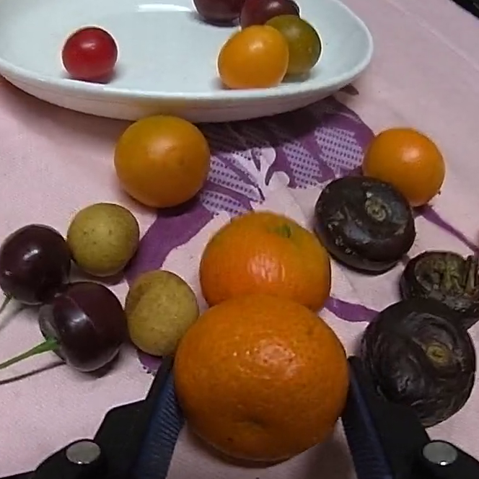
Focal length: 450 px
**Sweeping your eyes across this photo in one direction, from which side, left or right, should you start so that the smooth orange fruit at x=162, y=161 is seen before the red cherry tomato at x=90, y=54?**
right

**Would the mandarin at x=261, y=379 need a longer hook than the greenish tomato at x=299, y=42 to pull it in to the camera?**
no

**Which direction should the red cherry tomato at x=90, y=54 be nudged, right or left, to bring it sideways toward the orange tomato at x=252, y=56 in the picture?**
right

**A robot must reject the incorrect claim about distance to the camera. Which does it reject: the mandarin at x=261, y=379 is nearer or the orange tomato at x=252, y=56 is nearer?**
the orange tomato is nearer

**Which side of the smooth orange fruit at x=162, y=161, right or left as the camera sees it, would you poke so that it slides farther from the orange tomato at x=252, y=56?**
right

